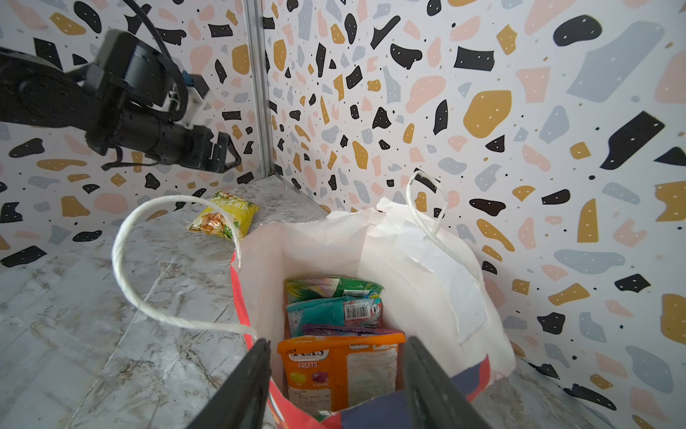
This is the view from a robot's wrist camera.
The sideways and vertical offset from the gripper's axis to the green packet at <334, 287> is 1 cm left and 15 cm down.
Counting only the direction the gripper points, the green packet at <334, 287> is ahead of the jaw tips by 19 cm.
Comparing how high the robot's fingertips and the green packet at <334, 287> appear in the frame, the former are lower.
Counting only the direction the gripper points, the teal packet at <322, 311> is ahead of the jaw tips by 17 cm.
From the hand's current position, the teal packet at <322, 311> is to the left.
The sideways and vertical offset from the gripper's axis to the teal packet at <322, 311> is 2 cm left and 17 cm down.
